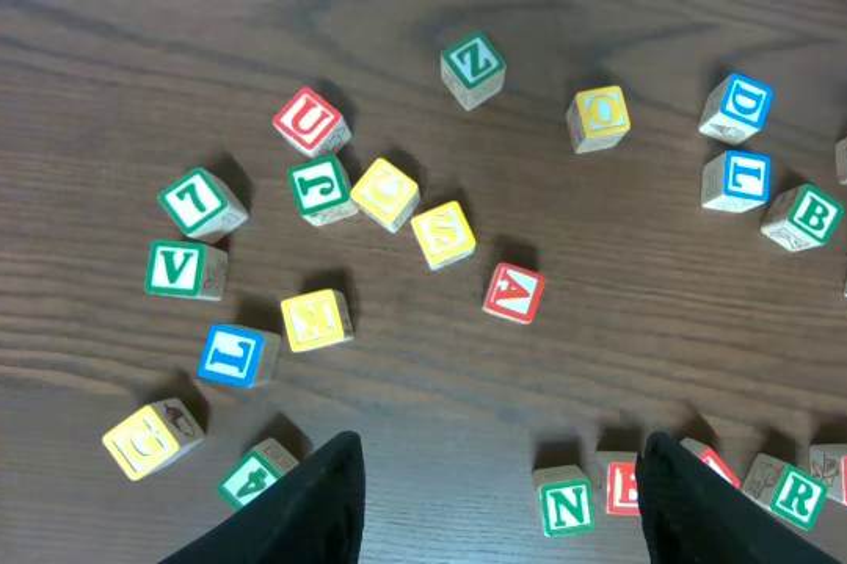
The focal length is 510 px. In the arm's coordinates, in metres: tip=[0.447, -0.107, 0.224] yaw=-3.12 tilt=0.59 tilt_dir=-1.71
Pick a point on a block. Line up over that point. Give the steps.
Block: at (154, 437)
Going straight down, the gripper lands at: (455, 381)
Error right in the picture ≈ -0.163 m
Error up in the picture ≈ -0.029 m
Picture right, in the arm's axes = (cos(yaw), sin(yaw)) = (cos(-3.12), sin(-3.12)) = (-1.000, -0.022)
Picture up, in the arm's axes = (-sin(yaw), cos(yaw)) = (0.022, -1.000)
Move = error right × picture right + error up × picture up = -0.163 × (-1.000, -0.022) + (-0.029) × (0.022, -1.000) = (0.162, 0.033) m
Target = tip + move = (0.447, -0.107) + (0.162, 0.033) = (0.609, -0.074) m
Length of the move = √(0.162² + 0.033²) = 0.165 m
Lined up to begin with (within 0.02 m)? 0.165 ≥ 0.02, so no
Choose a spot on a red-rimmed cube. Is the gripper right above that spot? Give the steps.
Red-rimmed cube: at (311, 126)
Going straight down, the gripper lands at: (455, 381)
Error right in the picture ≈ -0.089 m
Error up in the picture ≈ 0.149 m
Picture right, in the arm's axes = (cos(yaw), sin(yaw)) = (cos(-3.12), sin(-3.12)) = (-1.000, -0.022)
Picture up, in the arm's axes = (-sin(yaw), cos(yaw)) = (0.022, -1.000)
Move = error right × picture right + error up × picture up = -0.089 × (-1.000, -0.022) + 0.149 × (0.022, -1.000) = (0.092, -0.147) m
Target = tip + move = (0.447, -0.107) + (0.092, -0.147) = (0.539, -0.254) m
Length of the move = √(0.092² + (-0.147)²) = 0.173 m
Lined up (within 0.02 m)? 0.173 ≥ 0.02, so no
